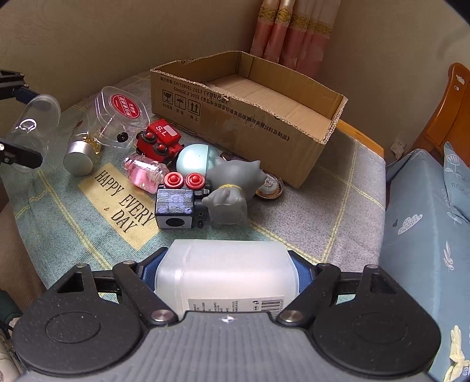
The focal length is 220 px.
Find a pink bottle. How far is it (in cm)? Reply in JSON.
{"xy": [145, 173], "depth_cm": 20.9}
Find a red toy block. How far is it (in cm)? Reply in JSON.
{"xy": [160, 138], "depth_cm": 23.4}
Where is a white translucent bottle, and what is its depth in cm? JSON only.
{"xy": [226, 279], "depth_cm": 9.8}
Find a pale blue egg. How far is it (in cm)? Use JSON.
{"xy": [192, 162], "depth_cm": 23.4}
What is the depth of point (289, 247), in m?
0.21
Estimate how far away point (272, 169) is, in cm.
25.7
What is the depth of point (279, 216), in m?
0.24
